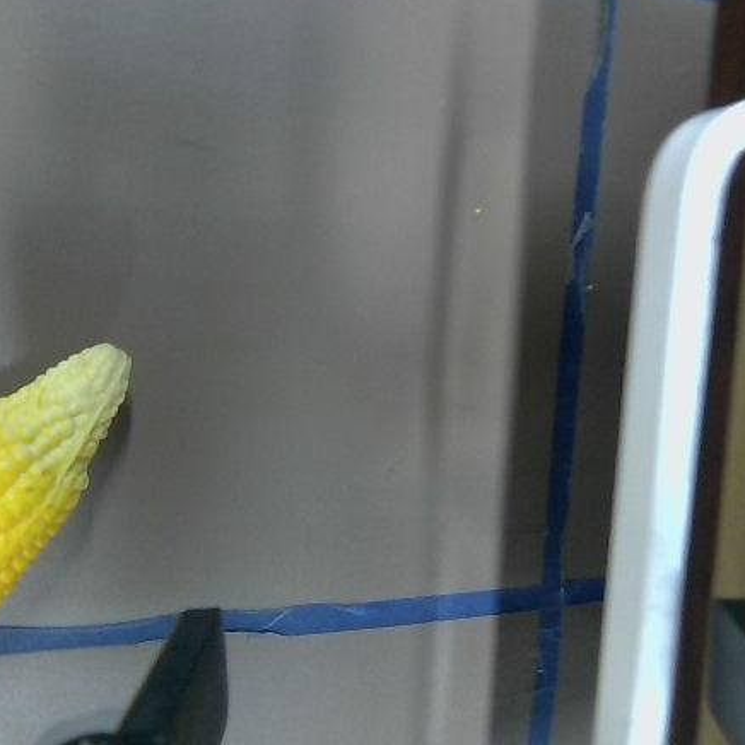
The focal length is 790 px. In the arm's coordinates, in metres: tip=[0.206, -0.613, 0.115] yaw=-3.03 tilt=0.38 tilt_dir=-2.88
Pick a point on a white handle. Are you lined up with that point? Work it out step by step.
White handle: at (704, 147)
Spot straight below the gripper: (308, 487)
Gap right in the picture ≈ 0.045 m
Gap up in the picture ≈ 0.094 m
Picture right, in the arm's axes = (cos(yaw), sin(yaw)) = (cos(-3.03), sin(-3.03)) = (-0.994, -0.111)
Picture up, in the arm's axes = (-sin(yaw), cos(yaw)) = (0.111, -0.994)
Move = gap right * picture right + gap up * picture up = 0.045 * (-0.994, -0.111) + 0.094 * (0.111, -0.994) = (-0.034, -0.098) m
Goal = tip + move = (0.206, -0.613) + (-0.034, -0.098) = (0.172, -0.711) m
Length of the move = sqrt((-0.034)^2 + (-0.098)^2) = 0.104 m
Lined up (within 0.02 m)? 0.104 >= 0.02, so no
